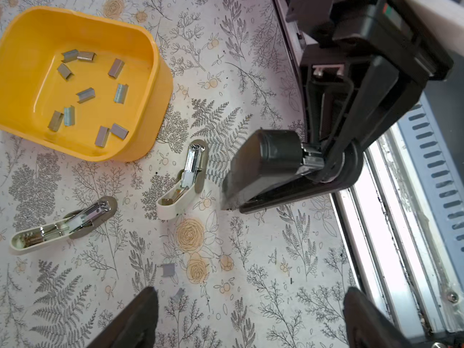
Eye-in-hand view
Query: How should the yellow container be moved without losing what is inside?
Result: Grip it firmly by its rim or sides and keep it level so the small pieces inside don't spill.
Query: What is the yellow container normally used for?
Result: It is normally used for holding or storing small items.
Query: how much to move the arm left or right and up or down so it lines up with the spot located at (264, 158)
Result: Right: 0.007 m; up: 0.034 m
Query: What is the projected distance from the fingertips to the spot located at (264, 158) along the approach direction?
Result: 0.048 m
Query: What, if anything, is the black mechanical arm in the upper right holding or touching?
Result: A dark stapler-like object
